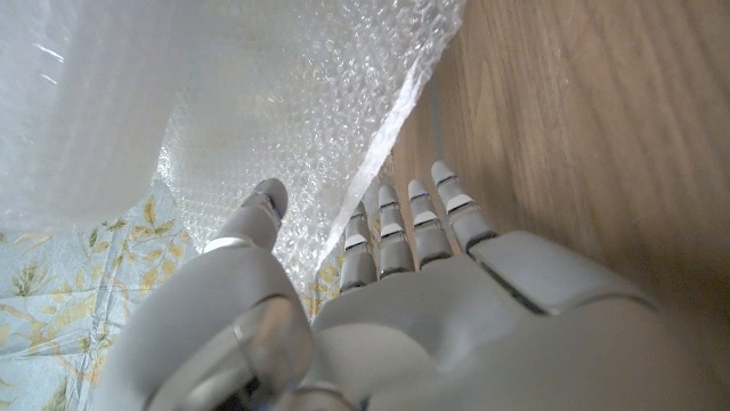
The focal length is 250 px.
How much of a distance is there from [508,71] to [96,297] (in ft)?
2.011

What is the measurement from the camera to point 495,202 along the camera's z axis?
0.580 feet

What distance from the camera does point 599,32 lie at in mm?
111

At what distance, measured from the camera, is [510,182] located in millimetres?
164

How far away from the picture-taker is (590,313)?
51 millimetres

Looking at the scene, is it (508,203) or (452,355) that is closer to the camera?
(452,355)

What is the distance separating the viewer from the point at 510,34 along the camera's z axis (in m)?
0.169

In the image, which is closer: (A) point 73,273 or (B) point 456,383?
(B) point 456,383

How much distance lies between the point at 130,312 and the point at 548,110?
56.6cm

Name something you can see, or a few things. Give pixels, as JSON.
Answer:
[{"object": "sheet", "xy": [308, 102]}]

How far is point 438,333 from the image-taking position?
0.056 meters

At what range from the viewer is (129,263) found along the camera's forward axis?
0.426m

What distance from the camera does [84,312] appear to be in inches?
15.80

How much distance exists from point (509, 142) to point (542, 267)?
0.424ft

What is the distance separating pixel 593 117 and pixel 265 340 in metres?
0.152

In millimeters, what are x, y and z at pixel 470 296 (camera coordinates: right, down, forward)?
(27, 19, 61)

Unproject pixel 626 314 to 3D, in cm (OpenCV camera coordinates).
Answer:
(5.2, 1.8, 5.0)

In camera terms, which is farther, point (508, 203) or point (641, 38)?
point (508, 203)
